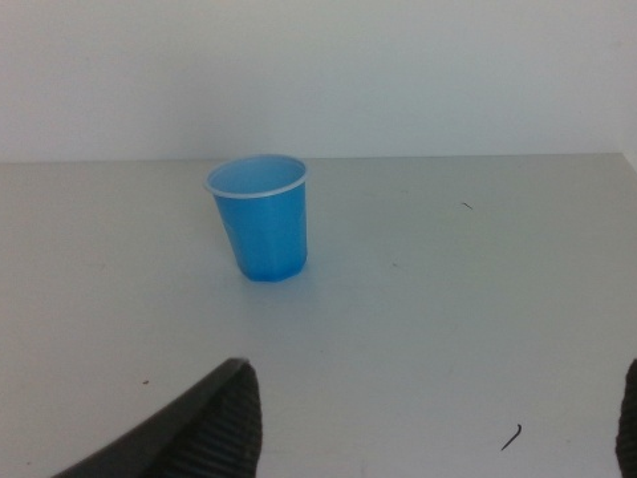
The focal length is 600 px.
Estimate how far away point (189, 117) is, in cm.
63.9
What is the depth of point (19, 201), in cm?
58.7
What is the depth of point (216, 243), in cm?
49.8
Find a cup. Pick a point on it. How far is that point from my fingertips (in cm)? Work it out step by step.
Where the fingertips would meet: at (439, 404), depth ≈ 11.9 cm
Cup: at (268, 252), depth ≈ 42.9 cm
Forward = object depth - fingertip depth = 42.9 - 11.9 = 31.0 cm
Right of the fingertips ≈ -10.3 cm
Down from the fingertips ≈ -2.4 cm
Straight-line distance = sqrt(forward^2 + right^2 + down^2) = sqrt(31.0^2 + (-10.3)^2 + (-2.4)^2) = 32.8 cm
